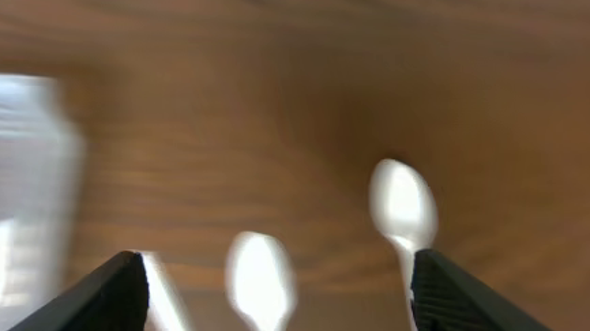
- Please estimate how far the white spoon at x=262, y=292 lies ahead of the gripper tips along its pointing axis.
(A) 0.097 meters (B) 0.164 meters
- (B)
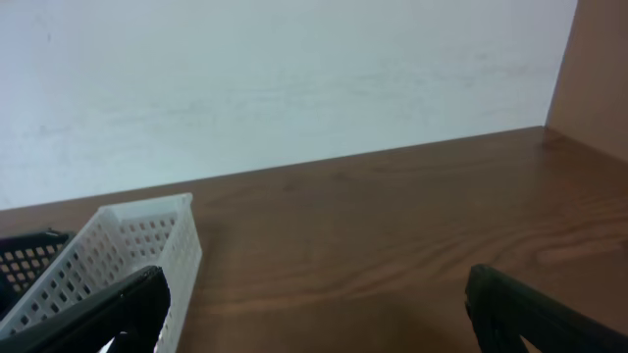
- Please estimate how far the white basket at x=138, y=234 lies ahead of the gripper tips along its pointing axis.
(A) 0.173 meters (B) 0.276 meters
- (B)
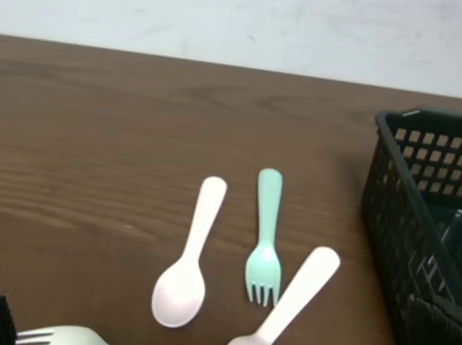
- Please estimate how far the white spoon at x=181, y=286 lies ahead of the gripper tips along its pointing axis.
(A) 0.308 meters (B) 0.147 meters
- (B)
